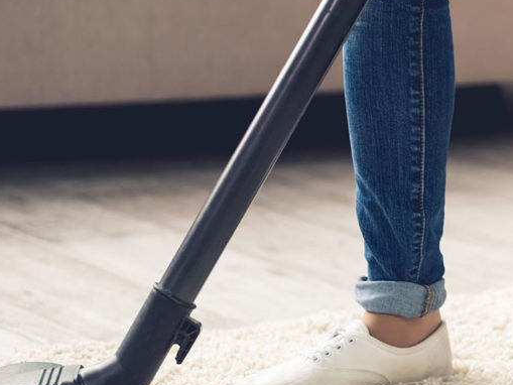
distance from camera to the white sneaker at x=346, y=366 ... 2.40 m
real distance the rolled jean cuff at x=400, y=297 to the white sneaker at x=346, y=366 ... 0.10 m
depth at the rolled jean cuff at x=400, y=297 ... 2.41 m
